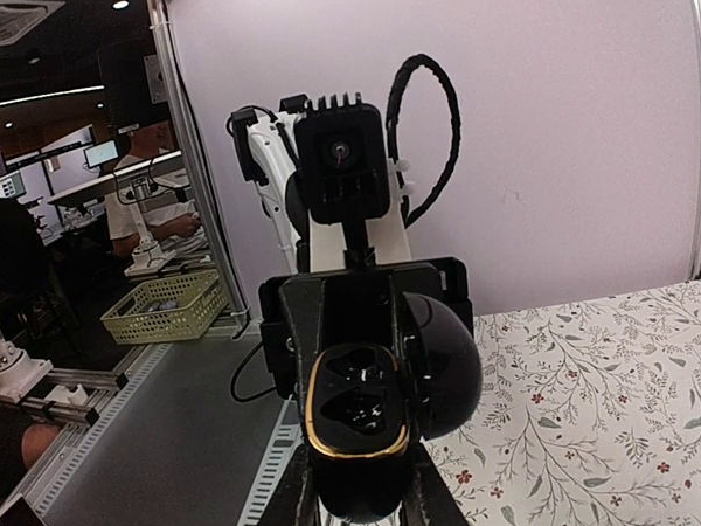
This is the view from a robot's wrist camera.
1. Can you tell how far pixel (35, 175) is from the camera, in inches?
110.2 in.
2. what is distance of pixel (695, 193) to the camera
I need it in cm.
60.0 cm.
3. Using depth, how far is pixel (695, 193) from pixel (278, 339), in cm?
87.1 cm.
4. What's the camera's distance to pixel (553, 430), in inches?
17.2 in.
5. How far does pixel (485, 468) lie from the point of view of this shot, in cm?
41.7 cm.
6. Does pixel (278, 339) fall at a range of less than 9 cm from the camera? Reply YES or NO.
NO.
